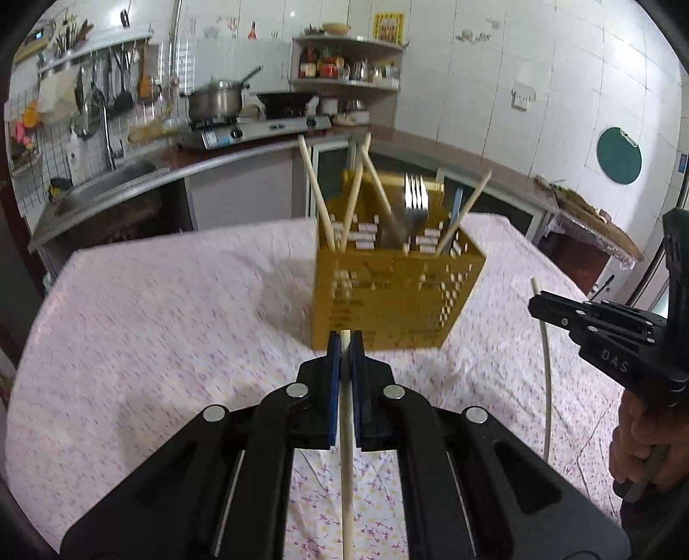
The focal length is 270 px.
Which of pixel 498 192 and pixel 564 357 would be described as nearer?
pixel 564 357

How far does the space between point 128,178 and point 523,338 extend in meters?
1.19

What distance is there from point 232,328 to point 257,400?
9.5 cm

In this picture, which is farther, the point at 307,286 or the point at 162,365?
the point at 307,286

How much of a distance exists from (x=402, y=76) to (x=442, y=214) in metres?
1.80

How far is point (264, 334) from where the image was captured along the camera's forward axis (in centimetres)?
28.4

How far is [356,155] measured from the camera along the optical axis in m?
1.39

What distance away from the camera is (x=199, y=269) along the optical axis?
1.152ft

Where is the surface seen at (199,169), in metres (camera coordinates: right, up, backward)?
(-0.503, 0.369, -0.776)

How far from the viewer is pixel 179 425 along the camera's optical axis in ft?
0.60

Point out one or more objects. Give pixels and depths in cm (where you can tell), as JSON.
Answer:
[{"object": "pot", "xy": [214, 103], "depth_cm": 83.3}, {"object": "yellow perforated utensil caddy", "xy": [391, 297], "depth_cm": 23.6}, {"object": "sink", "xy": [108, 186]}, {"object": "pale wooden chopstick", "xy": [347, 452], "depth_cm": 9.8}]

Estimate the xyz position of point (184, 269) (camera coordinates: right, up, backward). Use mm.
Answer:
(-238, 10, -347)

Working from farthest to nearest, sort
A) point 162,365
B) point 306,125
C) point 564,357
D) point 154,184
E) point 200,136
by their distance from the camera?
point 306,125 → point 200,136 → point 154,184 → point 564,357 → point 162,365

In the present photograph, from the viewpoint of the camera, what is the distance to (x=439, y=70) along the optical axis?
1.28 metres

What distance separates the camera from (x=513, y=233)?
0.56m

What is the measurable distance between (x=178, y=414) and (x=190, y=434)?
0.20 metres

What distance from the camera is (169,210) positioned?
0.89m

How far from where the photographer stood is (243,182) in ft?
3.38
